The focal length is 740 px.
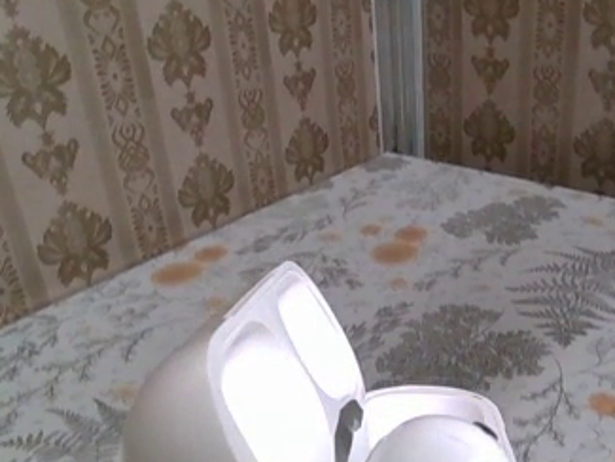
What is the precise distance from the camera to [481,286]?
55.9 cm

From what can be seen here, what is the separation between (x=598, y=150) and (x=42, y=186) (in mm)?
533

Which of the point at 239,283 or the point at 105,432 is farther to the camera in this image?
the point at 239,283

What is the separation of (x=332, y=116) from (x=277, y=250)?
0.25m

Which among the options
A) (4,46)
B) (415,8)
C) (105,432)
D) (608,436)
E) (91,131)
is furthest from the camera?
(415,8)

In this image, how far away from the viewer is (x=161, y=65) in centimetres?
68.3

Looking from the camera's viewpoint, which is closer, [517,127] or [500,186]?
[500,186]

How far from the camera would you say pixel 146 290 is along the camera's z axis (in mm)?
608

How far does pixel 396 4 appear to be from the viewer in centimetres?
85.5

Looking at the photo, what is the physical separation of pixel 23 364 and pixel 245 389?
505 mm

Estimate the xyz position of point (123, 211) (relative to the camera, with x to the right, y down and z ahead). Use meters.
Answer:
(-0.159, -0.015, 0.682)

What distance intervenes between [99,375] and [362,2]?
0.53 metres

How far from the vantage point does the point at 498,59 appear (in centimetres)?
80.9

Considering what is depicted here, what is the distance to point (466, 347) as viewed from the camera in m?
0.48

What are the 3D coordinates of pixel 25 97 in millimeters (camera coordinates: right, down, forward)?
(-209, -98, 602)

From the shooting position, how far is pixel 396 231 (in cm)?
66.9

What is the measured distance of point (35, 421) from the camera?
463 millimetres

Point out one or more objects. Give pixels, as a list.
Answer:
- lid (248, 421)
